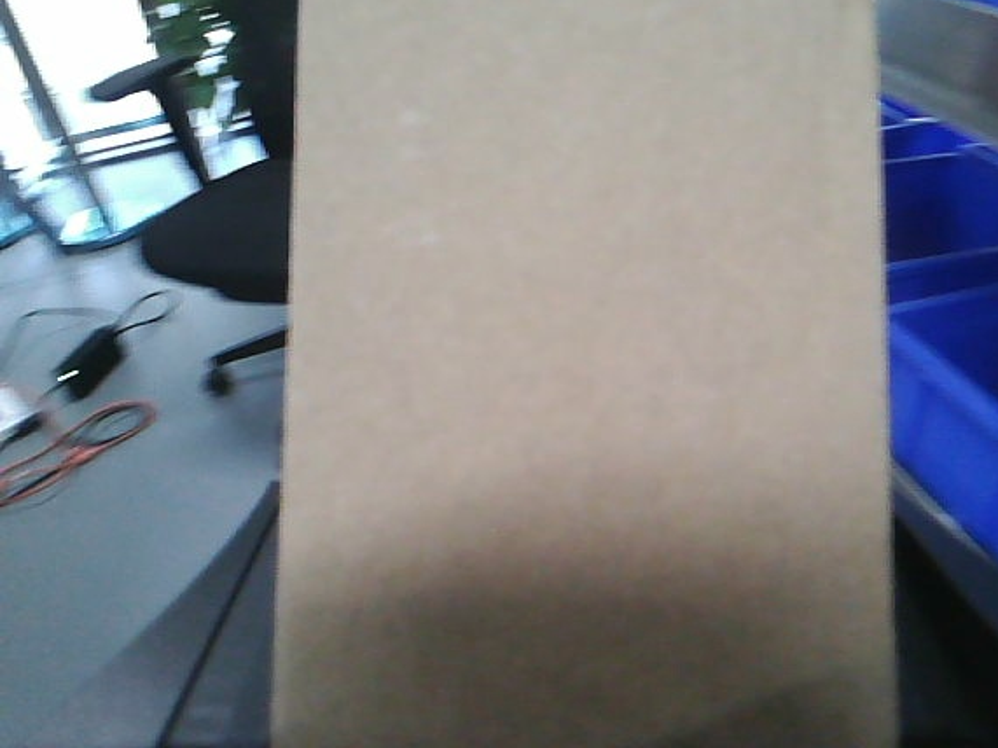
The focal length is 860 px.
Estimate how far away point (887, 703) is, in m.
0.074
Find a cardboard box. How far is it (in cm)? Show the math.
Position in the image: (586, 311)
Edges: (291, 328), (885, 328)
Apparent span = 885 - 291 = 594 px
Physical span ≈ 5.1 cm
Distance = focal length · physical span / apparent span = 860 · 5.1 / 594 = 7.4 cm
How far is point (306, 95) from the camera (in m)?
0.070
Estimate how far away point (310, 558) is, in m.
0.074
